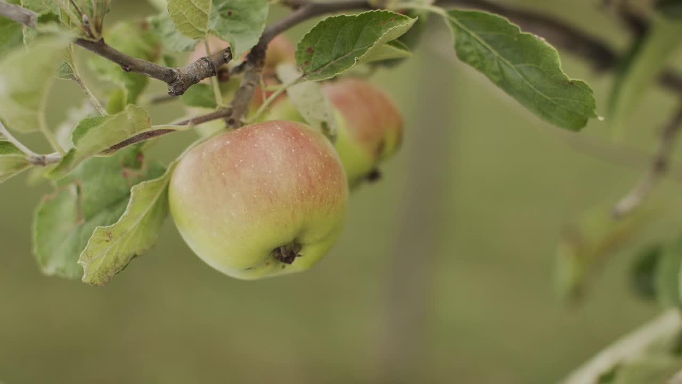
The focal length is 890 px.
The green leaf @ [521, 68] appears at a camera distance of 358 mm.
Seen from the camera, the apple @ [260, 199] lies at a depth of 341 mm.
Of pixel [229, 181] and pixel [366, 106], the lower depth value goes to pixel [229, 181].
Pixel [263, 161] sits 342 mm from the camera.
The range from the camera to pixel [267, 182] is 342 mm.
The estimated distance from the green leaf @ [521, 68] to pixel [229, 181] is 125 mm.
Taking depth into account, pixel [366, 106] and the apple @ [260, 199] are 144 mm apart.
